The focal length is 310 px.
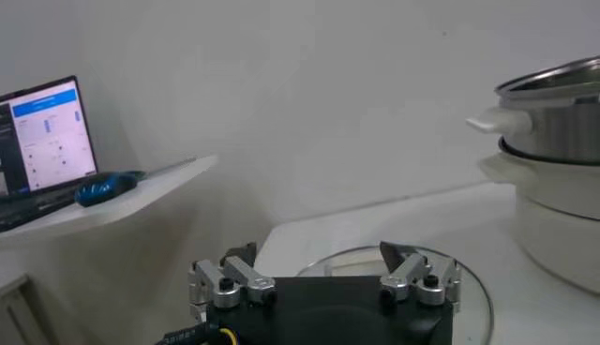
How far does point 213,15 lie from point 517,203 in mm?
678

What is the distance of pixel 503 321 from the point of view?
317mm

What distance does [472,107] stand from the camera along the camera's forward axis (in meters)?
0.64

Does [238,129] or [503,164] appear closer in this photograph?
[503,164]

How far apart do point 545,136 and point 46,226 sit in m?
0.57

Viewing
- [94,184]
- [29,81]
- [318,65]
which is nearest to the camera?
[94,184]

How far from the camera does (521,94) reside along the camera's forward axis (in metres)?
0.32

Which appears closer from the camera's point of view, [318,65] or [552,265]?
[552,265]

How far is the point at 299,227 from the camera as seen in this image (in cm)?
70.3

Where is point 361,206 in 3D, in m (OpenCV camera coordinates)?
(0.137, 0.073, 0.723)

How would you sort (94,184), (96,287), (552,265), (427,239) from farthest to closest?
(96,287) → (427,239) → (94,184) → (552,265)

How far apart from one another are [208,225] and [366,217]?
16.25 inches

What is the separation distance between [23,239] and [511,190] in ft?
2.57

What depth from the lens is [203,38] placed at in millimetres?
695

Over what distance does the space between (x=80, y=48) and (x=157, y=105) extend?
0.24 m

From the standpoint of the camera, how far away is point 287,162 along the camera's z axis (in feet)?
2.40

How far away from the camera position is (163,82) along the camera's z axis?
0.74 meters

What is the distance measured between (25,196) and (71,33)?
16.04 inches

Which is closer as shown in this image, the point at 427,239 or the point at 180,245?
the point at 427,239

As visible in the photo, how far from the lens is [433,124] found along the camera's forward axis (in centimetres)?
65.5

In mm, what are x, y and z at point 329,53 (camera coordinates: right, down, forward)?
(57, -259, 656)

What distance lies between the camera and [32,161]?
2.390 feet

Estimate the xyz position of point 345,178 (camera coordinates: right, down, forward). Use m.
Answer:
(0.099, 0.007, 0.716)
